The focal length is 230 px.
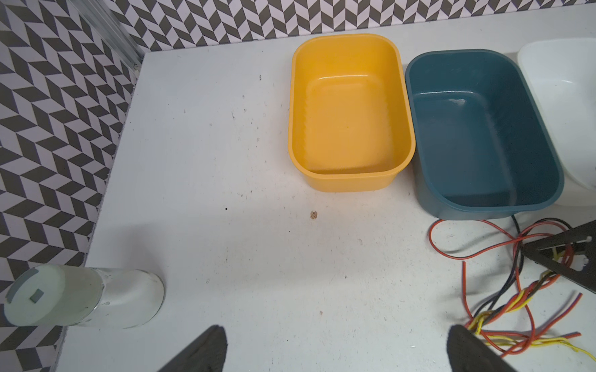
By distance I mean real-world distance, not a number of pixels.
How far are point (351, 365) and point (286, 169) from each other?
27.0cm

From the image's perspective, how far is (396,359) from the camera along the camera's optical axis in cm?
23.7

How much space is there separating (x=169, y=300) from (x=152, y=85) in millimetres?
397

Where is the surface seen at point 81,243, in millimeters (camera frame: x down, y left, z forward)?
(93, 356, 426)

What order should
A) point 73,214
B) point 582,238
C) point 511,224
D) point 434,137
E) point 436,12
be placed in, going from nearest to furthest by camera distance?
point 582,238, point 511,224, point 434,137, point 73,214, point 436,12

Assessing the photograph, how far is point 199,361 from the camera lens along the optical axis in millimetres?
81

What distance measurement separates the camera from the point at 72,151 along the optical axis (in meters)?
0.449

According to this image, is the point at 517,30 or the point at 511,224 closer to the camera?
the point at 511,224

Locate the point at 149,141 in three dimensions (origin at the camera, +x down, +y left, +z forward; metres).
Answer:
(-0.068, 0.252, 0.442)

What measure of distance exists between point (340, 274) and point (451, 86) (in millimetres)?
368

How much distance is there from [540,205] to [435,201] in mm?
113

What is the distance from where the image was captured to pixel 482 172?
32.0 cm

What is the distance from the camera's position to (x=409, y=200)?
0.323 meters

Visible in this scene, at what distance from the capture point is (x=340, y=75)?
1.466ft

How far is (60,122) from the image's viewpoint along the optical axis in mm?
442

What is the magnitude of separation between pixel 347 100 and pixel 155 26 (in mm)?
435

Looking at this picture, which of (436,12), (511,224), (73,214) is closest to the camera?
(511,224)

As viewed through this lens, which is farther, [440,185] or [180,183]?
[180,183]

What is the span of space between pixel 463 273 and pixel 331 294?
0.180 meters

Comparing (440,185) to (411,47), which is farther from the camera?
(411,47)

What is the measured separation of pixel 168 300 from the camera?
313mm

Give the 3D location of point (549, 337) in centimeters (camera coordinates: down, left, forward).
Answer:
(17.3, -30.8, 22.0)

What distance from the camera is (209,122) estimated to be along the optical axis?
1.475 ft
